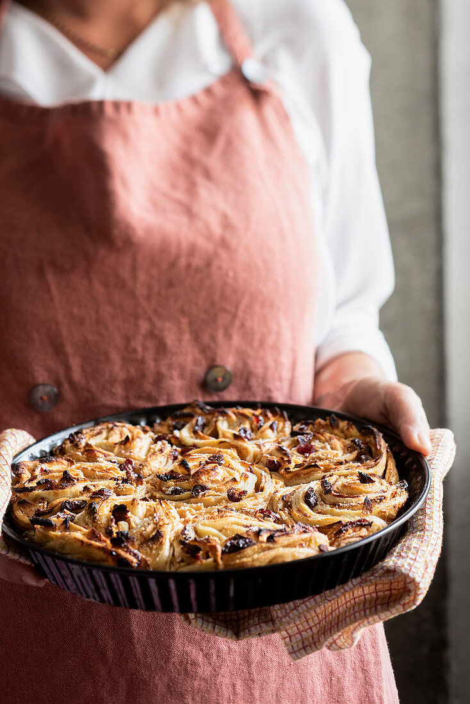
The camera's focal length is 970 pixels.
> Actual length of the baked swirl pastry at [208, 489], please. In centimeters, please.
26.0
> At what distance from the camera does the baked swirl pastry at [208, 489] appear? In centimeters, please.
64.1
